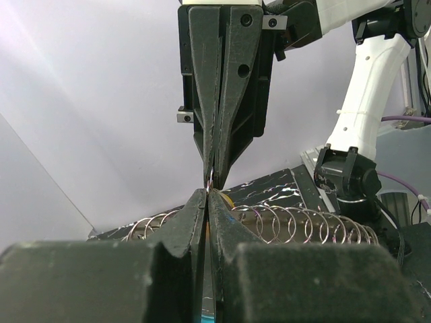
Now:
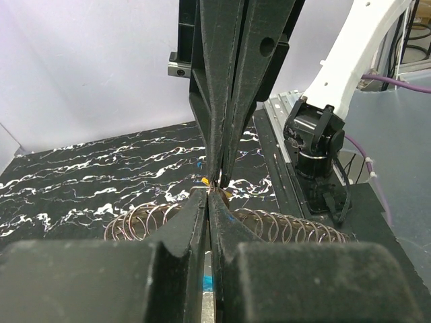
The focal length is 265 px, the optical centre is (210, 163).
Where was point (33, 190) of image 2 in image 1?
hidden
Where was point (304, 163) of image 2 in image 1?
[347, 210]
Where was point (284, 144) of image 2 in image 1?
[326, 195]
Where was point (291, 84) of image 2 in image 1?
[325, 137]
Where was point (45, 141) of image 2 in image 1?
[112, 221]
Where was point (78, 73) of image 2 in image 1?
[135, 159]
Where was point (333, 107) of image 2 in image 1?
[356, 148]
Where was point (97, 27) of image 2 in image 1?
[147, 121]
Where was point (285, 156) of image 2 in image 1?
[329, 206]
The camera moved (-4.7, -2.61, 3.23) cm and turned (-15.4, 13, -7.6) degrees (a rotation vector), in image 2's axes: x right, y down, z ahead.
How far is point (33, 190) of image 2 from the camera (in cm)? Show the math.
Same point in image 1: hidden, so can't triangulate
Estimated depth ≈ 64.4 cm
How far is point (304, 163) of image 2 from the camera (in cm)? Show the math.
Same point in image 1: (347, 210)
Lens distortion: small
With the camera's turn undone = (347, 210) rotated by (15.4, -13, 7.6) degrees = (274, 149)
Shift in x = 274 − 304 = -30 px
Pixels from centre = 274 − 210 = 64 px
Depth = (focal length × move right − pixels from centre × move ahead) / shift = (265 × (-4.7) − 64 × 3.23) / (-30) = (-1245.5 − 206.72) / (-30) = -1452.22 / (-30) = 48.4 cm
